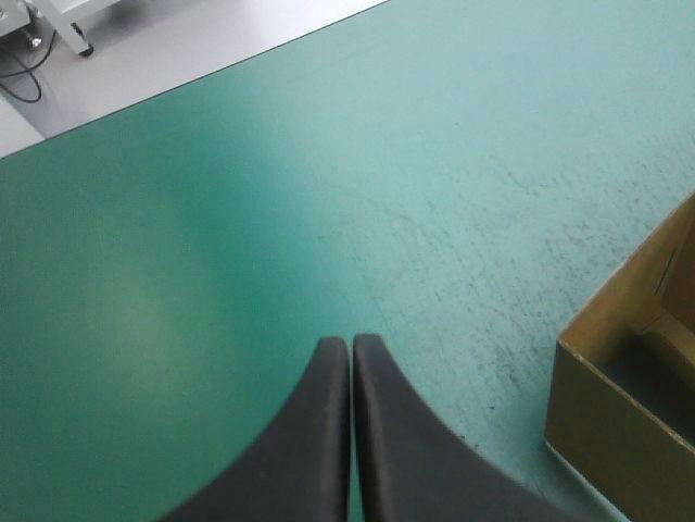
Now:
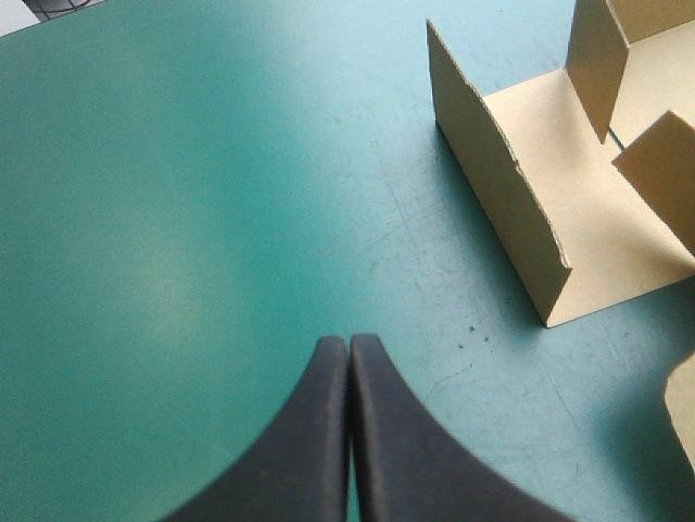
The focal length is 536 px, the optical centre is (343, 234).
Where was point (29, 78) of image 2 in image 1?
[19, 209]
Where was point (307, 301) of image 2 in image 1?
hidden
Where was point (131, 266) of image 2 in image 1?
[141, 399]
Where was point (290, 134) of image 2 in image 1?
[278, 253]
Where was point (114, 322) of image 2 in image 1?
[130, 457]
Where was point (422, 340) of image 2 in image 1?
hidden
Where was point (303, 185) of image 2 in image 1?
[295, 304]
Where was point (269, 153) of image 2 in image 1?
[260, 274]
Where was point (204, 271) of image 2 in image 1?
[211, 398]
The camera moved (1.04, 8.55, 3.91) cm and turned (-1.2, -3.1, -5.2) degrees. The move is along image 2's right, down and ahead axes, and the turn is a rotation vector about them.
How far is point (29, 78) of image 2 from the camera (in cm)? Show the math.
Same point in image 1: (19, 209)
Lens distortion: small
With the camera's turn undone = (19, 209) rotated by (1.2, 3.1, 5.2) degrees = (61, 172)
Disparity in y = 172 - 78 = 94 px
Pixels from centre = 172 - 234 = -62 px
Depth = (focal length · move down - pixels from centre · move ahead) / disparity = (536 · 8.55 - (-62) · 3.91) / 94 = (4582.8 - (-242.42)) / 94 = 4825.22 / 94 = 51.3 cm
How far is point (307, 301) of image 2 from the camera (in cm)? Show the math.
Same point in image 1: hidden, so can't triangulate
Depth ≈ 37.6 cm
